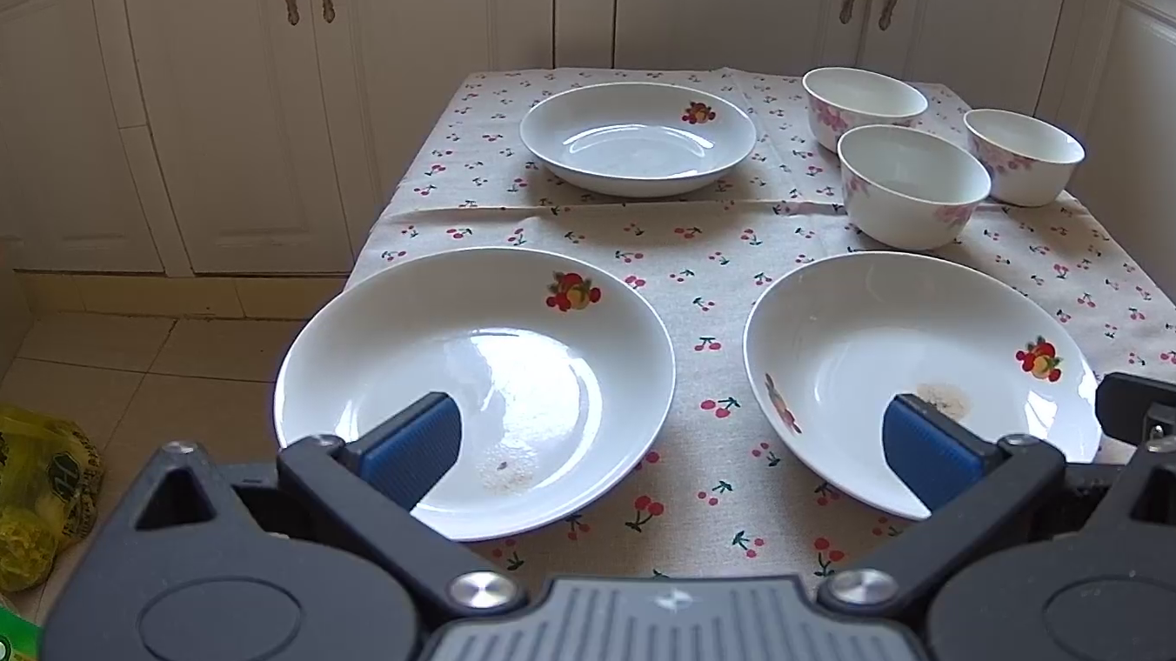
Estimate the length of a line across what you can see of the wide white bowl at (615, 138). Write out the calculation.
Actual size ≈ 17.5 cm
Opposite edges: (522, 140), (755, 140)
Size in pixels = 755 - 522 = 233 px
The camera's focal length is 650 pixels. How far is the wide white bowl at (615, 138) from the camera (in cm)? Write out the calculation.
Depth = focal length · actual size / size in pixels = 650 · 17.5 / 233 = 48.8 cm
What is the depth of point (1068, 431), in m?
0.252
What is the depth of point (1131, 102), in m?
0.780
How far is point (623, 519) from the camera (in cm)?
24.1
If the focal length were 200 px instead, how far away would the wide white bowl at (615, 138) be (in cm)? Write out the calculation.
Depth = focal length · actual size / size in pixels = 200 · 17.5 / 233 = 15.0 cm
